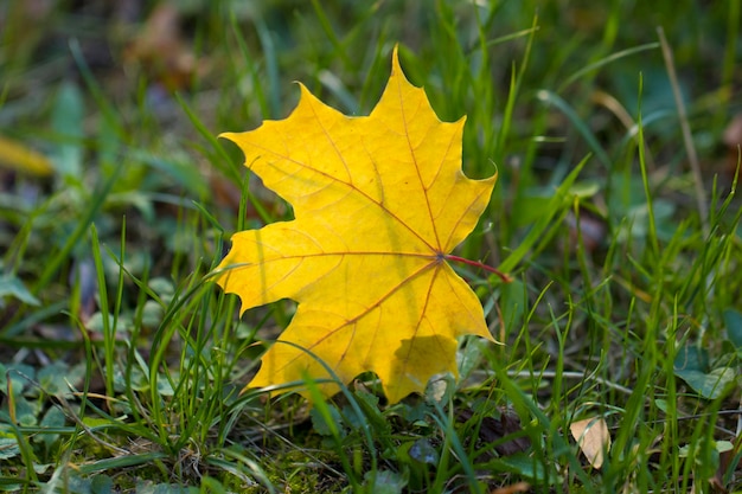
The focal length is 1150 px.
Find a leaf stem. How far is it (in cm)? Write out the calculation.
Position in the image: (480, 267)
Opposite edges: (446, 255), (512, 278)
Span in the image = sqrt((512 - 446)^2 + (278 - 255)^2) = 70 px
Physical span: about 2.4 cm
Distance = focal length * physical span / span in the image = 1150 * 2.4 / 70 = 39.4 cm
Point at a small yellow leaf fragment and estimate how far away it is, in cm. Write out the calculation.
Position in the image: (592, 438)
Opposite edges: (584, 419), (601, 466)
Span in the image = sqrt((601 - 584)^2 + (466 - 419)^2) = 50 px
Physical span: about 1.7 cm
Distance = focal length * physical span / span in the image = 1150 * 1.7 / 50 = 39.1 cm
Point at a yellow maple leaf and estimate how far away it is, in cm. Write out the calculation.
Position in the image: (363, 241)
Opposite edges: (389, 399), (396, 51)
Span in the image = sqrt((396 - 389)^2 + (399 - 51)^2) = 348 px
Physical span: about 12.0 cm
Distance = focal length * physical span / span in the image = 1150 * 12.0 / 348 = 39.7 cm
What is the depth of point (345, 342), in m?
0.390
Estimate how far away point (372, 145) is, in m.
0.397
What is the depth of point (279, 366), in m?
0.385
